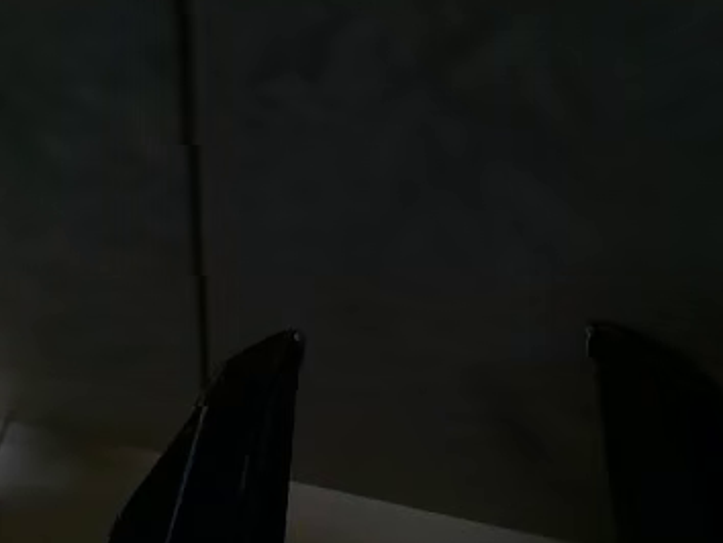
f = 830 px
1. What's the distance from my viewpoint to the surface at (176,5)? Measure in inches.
6.4 inches.
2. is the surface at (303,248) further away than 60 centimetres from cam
No.
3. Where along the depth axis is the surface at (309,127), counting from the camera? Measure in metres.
0.195 metres.
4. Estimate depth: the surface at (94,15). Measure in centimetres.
17.0 centimetres.
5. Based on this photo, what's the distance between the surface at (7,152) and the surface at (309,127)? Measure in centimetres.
10.1 centimetres.
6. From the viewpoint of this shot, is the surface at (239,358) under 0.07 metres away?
No.
